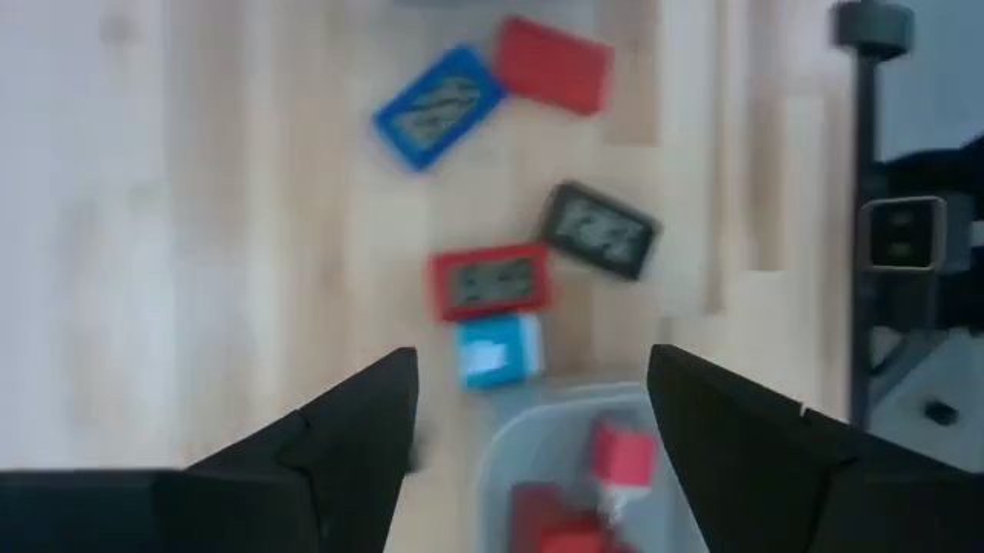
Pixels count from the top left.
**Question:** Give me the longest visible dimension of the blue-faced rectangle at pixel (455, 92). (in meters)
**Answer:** The longest visible dimension of the blue-faced rectangle at pixel (455, 92) is 0.063 m.

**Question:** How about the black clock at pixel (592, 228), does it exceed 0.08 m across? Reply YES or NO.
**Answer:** NO

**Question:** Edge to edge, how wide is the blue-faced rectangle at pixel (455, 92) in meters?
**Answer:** A gripper closing on the blue-faced rectangle at pixel (455, 92) needs an opening of about 0.034 m.

